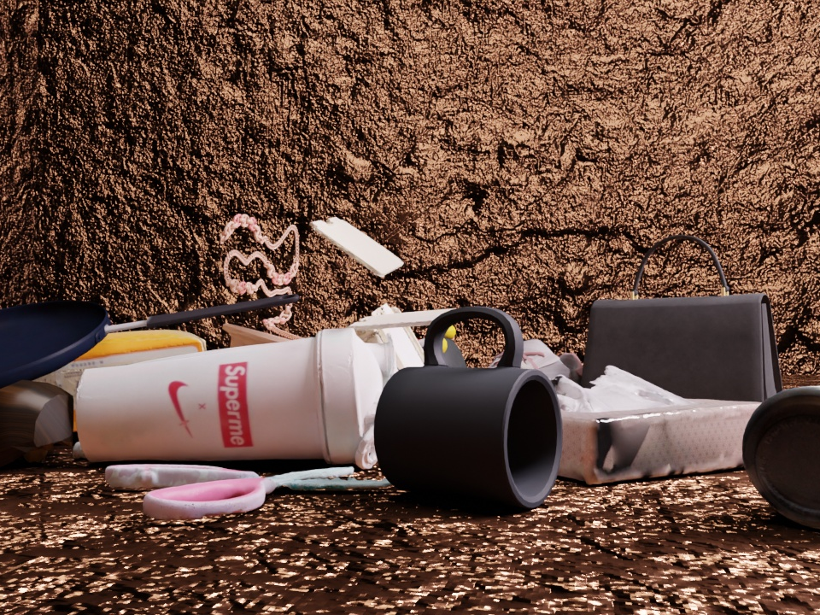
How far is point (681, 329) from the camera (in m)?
0.760
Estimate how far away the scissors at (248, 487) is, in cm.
45.0
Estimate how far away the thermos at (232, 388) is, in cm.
55.3
